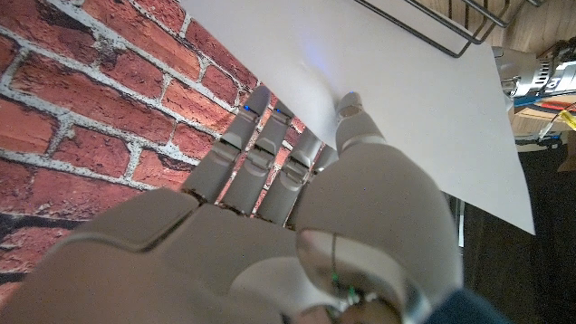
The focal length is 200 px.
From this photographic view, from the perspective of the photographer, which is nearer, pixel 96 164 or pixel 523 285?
pixel 96 164

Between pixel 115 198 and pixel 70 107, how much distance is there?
138 millimetres

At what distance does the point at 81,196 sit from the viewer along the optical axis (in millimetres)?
307

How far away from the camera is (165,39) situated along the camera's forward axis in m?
0.399

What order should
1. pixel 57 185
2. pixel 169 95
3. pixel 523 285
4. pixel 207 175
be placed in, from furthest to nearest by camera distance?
pixel 523 285 > pixel 169 95 > pixel 57 185 > pixel 207 175

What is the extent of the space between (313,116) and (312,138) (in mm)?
14

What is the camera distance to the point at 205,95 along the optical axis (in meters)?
0.451

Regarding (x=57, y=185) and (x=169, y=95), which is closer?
(x=57, y=185)

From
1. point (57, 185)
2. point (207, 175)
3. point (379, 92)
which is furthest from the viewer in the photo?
point (57, 185)

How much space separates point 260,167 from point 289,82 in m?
0.053

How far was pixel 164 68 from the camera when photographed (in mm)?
395

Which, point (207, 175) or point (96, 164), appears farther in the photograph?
point (96, 164)

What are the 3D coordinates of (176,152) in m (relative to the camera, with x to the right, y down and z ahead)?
(-0.220, -0.017, 0.404)

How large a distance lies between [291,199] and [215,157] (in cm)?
4.8

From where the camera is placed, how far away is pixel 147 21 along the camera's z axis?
14.91 inches

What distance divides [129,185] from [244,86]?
0.317 m

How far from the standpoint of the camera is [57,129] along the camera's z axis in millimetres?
293

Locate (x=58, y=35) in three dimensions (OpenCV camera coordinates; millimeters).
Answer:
(-328, -167, 303)

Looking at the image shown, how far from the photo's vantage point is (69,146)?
0.300m

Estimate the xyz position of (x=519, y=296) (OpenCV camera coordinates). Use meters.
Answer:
(1.387, 0.746, 1.168)

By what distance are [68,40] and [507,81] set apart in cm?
65.0

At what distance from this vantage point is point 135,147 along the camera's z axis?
356 millimetres

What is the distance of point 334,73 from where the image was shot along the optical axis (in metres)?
0.142
